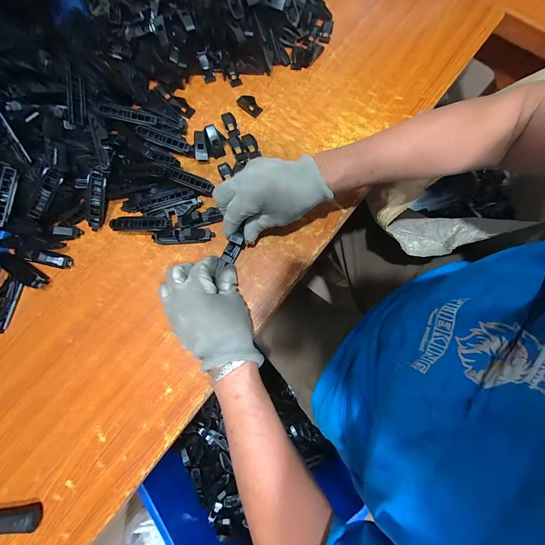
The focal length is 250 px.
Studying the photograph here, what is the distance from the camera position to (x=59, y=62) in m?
0.36

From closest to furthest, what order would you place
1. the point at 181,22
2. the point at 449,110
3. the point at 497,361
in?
the point at 497,361
the point at 449,110
the point at 181,22

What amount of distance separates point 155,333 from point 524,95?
0.47 meters

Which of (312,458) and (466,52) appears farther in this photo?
(312,458)

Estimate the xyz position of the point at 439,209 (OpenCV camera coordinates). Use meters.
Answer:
(0.414, -0.156, 0.629)

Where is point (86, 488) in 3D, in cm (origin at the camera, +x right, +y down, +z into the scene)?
(-21.3, 24.8, 29.0)

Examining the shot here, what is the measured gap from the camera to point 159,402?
0.31 m

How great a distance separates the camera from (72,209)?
344mm

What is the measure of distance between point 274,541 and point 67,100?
54.6 cm

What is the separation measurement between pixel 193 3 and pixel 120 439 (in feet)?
1.94

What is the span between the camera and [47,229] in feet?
1.12

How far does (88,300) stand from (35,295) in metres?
0.07

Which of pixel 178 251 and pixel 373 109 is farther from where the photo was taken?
pixel 373 109

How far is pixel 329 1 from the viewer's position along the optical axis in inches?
16.83

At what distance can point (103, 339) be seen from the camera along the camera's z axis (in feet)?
1.06

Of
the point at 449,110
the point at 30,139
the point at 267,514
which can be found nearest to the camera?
the point at 267,514

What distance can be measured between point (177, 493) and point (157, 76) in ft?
2.92

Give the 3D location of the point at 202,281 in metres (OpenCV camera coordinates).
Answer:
(-0.076, 0.009, 0.274)

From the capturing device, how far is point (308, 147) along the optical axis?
0.38m

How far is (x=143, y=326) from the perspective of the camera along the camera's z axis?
32.8 cm

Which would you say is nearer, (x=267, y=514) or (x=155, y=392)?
(x=267, y=514)

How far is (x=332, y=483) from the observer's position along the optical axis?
2.216 ft

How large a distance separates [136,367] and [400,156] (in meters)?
0.40
